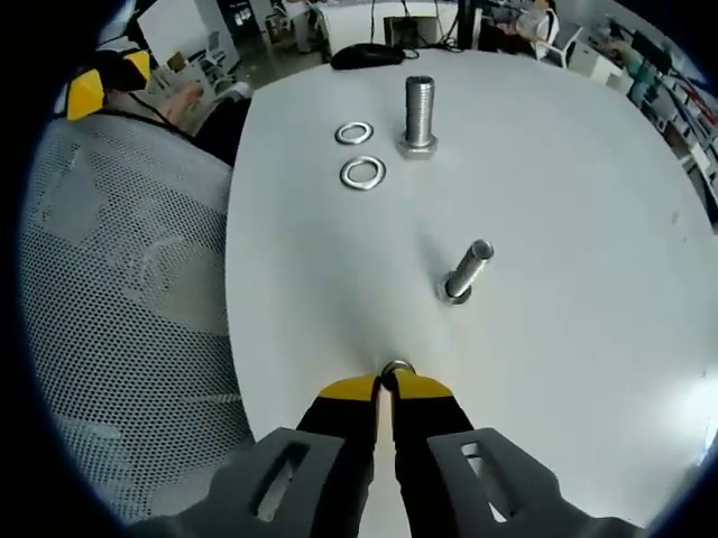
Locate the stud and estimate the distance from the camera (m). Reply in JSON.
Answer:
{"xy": [419, 114], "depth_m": 0.137}

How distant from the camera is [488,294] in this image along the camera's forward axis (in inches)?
5.28

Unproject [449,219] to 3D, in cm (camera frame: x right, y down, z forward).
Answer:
(5.0, -3.5, 15.4)

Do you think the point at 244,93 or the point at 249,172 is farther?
the point at 244,93

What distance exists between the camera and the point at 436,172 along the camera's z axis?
16.9 cm

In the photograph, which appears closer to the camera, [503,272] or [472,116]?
[503,272]

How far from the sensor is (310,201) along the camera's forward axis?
170 mm

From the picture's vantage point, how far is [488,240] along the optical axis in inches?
5.75

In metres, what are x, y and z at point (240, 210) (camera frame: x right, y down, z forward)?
(-0.117, -0.052, 0.177)

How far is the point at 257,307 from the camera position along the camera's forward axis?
14.5 cm

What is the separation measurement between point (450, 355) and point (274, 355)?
0.349 ft

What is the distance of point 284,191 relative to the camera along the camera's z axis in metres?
0.177

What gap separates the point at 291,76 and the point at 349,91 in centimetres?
15.9

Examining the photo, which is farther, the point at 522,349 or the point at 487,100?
the point at 487,100

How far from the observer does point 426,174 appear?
0.169 m

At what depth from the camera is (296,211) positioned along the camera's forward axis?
16.8 centimetres

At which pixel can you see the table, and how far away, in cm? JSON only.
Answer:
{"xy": [561, 168], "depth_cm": 16.5}

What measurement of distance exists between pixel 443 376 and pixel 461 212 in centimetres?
10.8

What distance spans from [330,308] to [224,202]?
18.0 centimetres

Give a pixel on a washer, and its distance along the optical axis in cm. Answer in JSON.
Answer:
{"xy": [397, 362], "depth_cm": 12.4}
